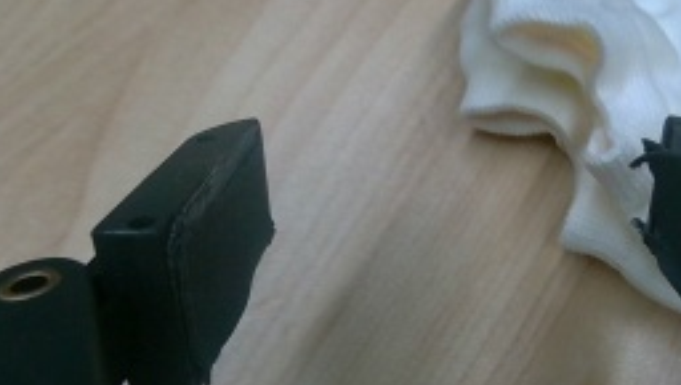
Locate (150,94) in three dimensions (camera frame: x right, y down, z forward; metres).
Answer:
(-0.048, -0.025, 0.154)

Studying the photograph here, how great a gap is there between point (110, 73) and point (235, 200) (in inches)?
3.61

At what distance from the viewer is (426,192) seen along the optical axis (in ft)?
0.43

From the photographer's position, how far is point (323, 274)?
0.12 metres

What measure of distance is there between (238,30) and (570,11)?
9.4 cm

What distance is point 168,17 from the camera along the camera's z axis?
166 millimetres

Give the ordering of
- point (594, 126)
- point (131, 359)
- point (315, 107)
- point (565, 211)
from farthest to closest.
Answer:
1. point (315, 107)
2. point (565, 211)
3. point (594, 126)
4. point (131, 359)

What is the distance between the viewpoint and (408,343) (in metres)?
0.12

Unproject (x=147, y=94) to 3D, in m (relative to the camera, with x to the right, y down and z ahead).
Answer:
(-0.048, -0.025, 0.154)

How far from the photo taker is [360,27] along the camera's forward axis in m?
0.15

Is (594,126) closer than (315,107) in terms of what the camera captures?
Yes

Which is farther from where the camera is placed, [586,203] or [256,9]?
[256,9]

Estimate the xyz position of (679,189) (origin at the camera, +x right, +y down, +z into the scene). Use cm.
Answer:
(5.0, 0.0, 7.9)

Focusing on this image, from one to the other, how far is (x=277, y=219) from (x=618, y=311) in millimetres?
75

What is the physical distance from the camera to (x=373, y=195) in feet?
0.43

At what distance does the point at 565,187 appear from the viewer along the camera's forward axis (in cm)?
12.5

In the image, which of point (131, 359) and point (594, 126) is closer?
point (131, 359)

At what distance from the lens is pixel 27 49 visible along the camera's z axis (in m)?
0.17

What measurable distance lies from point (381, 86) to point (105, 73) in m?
0.07

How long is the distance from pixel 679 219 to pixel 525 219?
1.75 inches

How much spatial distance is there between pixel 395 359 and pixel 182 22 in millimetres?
108

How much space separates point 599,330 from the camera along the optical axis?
0.11 meters

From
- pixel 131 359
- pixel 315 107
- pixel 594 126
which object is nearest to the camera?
pixel 131 359
